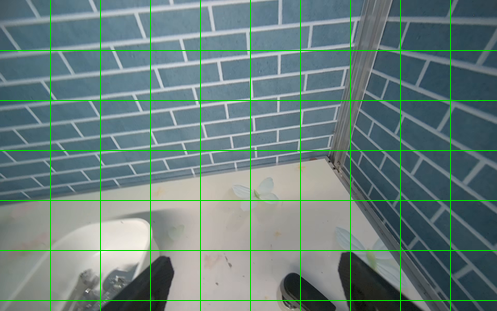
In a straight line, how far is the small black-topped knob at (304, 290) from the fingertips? Something like 172 mm.
